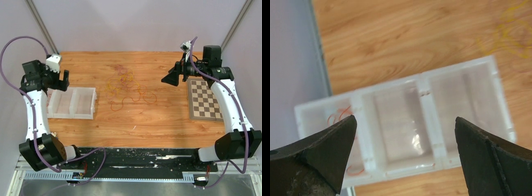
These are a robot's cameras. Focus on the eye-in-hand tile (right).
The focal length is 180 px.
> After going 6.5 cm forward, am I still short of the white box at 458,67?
yes
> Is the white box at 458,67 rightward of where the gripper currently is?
yes
